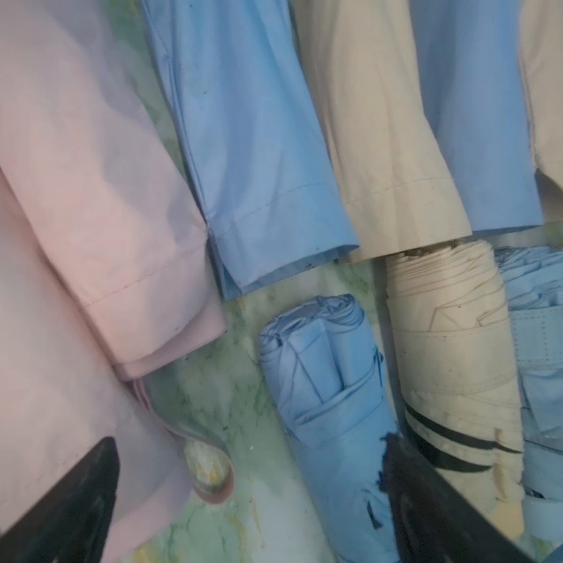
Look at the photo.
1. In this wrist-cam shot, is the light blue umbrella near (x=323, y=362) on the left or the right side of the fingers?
Confirmed: right.
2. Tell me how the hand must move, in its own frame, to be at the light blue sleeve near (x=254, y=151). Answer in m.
Move the gripper 0.005 meters to the right, 0.073 meters up and 0.079 meters forward.
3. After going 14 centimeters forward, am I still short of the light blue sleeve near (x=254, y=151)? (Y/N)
N
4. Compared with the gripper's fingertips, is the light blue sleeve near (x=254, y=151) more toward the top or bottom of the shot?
The light blue sleeve near (x=254, y=151) is nearer the top of the shot than the gripper's fingertips.
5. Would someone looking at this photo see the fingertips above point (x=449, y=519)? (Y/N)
Y.
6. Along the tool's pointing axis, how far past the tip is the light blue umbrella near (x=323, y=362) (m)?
0.047 meters ahead.
